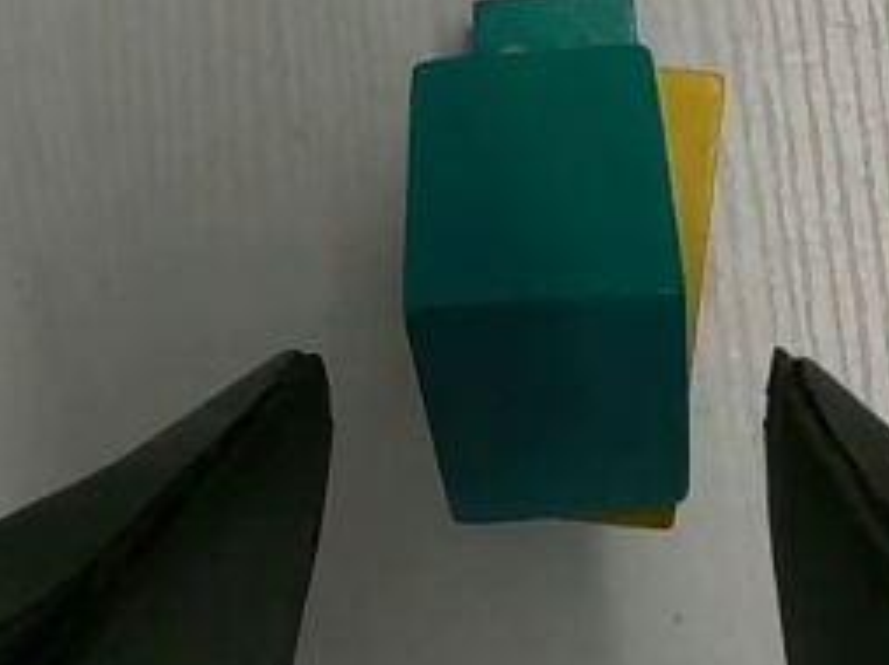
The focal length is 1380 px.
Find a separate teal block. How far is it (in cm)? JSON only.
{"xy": [544, 288], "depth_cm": 12.3}
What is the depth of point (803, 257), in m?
0.245
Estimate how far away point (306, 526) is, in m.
0.142
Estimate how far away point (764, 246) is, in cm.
24.4
